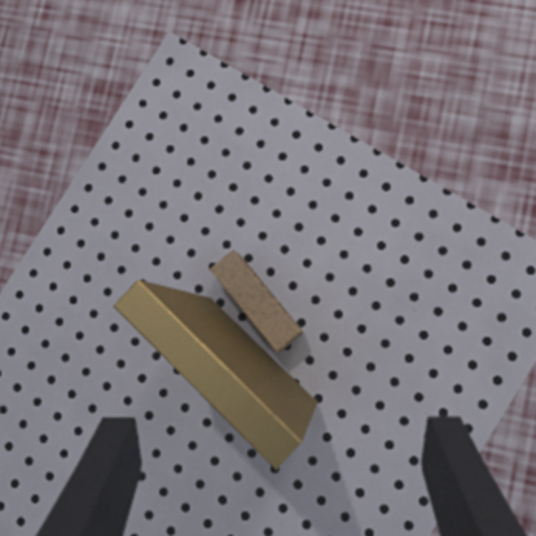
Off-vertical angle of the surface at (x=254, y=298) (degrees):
90 deg
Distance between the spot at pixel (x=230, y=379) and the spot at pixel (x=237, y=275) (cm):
11 cm
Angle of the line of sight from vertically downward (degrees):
11 deg
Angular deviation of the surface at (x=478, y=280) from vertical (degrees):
90 deg
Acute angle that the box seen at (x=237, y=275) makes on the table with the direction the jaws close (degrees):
51 deg
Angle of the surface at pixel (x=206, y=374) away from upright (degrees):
90 deg
